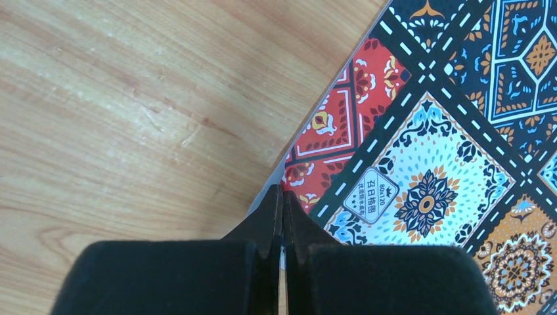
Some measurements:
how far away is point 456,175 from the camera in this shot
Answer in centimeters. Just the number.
18.1
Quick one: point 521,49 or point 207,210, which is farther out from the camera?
point 521,49
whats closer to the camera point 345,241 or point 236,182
point 236,182
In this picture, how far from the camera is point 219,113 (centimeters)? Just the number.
13.6
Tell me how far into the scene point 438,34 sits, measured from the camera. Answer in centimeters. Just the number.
15.5
